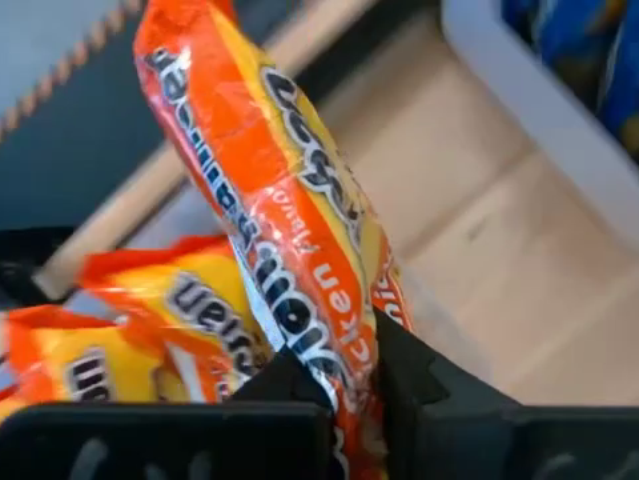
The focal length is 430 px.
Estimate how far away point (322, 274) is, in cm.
7.7
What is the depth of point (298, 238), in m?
0.08
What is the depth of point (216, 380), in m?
0.14
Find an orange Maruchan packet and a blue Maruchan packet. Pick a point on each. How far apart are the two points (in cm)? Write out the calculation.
Orange Maruchan packet: at (81, 359), depth ≈ 14.7 cm
Blue Maruchan packet: at (575, 26), depth ≈ 15.4 cm
Offset in the image plane ≈ 21.0 cm
Depth offset = 15.4 - 14.7 = 0.7 cm
Total distance = sqrt(offset in the image plane^2 + depth offset^2) = sqrt(21.0^2 + 0.7^2) = 21.0 cm
